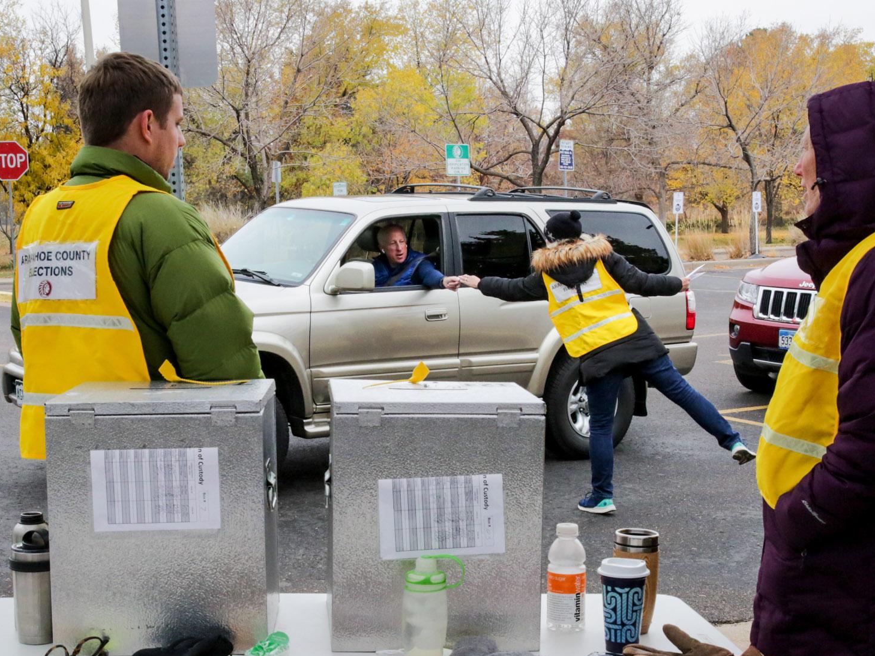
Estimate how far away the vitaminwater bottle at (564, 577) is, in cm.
272.1
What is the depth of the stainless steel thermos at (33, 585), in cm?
249.2
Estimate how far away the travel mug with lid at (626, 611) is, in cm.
260.2
